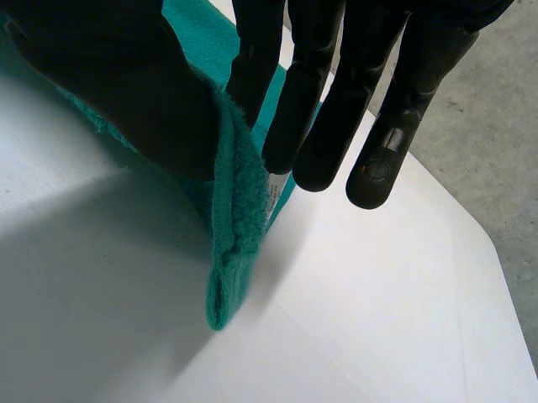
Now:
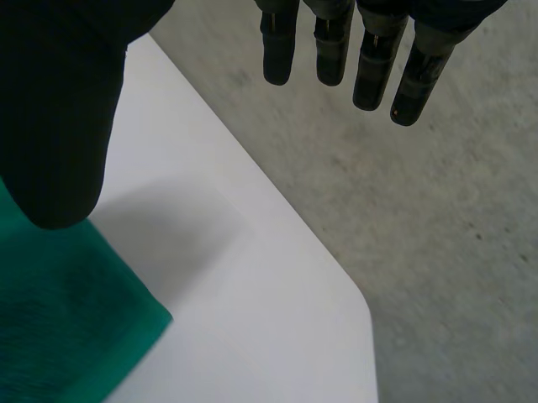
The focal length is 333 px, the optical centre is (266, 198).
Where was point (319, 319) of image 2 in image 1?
[452, 233]
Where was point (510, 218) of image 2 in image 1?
out of view
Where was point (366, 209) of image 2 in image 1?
[485, 146]
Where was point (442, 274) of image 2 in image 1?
out of view
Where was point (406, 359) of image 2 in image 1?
[533, 293]
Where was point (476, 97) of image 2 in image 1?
out of view
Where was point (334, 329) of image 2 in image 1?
[465, 243]
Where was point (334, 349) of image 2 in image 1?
[469, 256]
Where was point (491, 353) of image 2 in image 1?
out of view
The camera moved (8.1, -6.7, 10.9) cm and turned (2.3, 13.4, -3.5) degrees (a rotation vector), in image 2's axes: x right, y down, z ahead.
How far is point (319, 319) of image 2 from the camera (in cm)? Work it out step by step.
Match in image 1: (452, 233)
Lens distortion: small
With the camera's turn undone = (452, 233) rotated by (-2.3, -13.4, 3.5) degrees = (358, 251)
Disparity in y = 251 - 319 = -68 px
Pixels from centre = 251 - 198 = 53 px
Depth = (focal length * move down - pixels from centre * move ahead) / disparity = (333 * (-6.7) - 53 * 10.9) / (-68) = (-2231.1 - 577.7) / (-68) = -2808.8 / (-68) = 41.3 cm
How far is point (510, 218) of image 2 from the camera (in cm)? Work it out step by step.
Match in image 1: out of view, so can't triangulate
Depth ~ 50.1 cm
